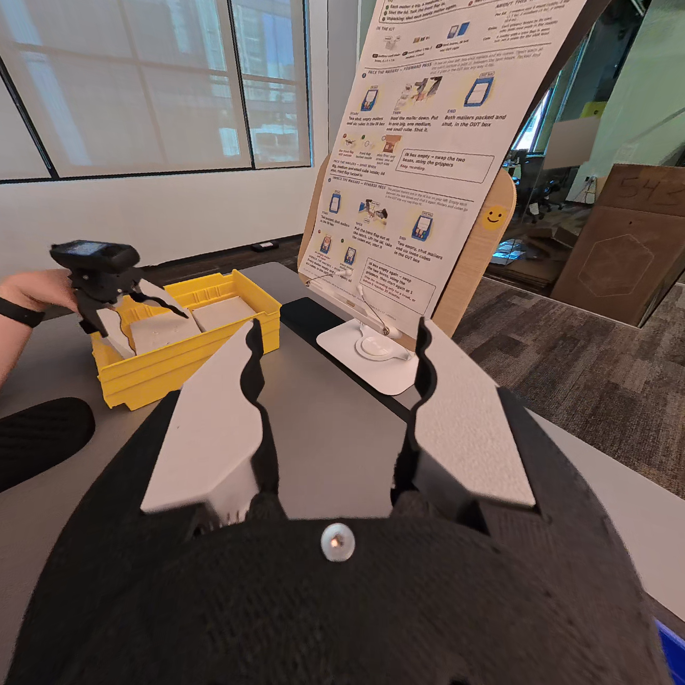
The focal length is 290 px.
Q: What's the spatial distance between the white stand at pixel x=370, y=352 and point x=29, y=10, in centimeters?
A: 300.9 centimeters
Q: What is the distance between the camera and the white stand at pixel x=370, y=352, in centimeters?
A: 57.1 centimeters
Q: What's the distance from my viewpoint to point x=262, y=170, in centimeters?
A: 296.7 centimeters
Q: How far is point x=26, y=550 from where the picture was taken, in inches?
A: 12.0 inches
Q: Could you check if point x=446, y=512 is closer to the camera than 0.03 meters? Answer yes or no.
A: no
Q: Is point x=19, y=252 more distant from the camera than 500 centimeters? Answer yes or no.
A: no
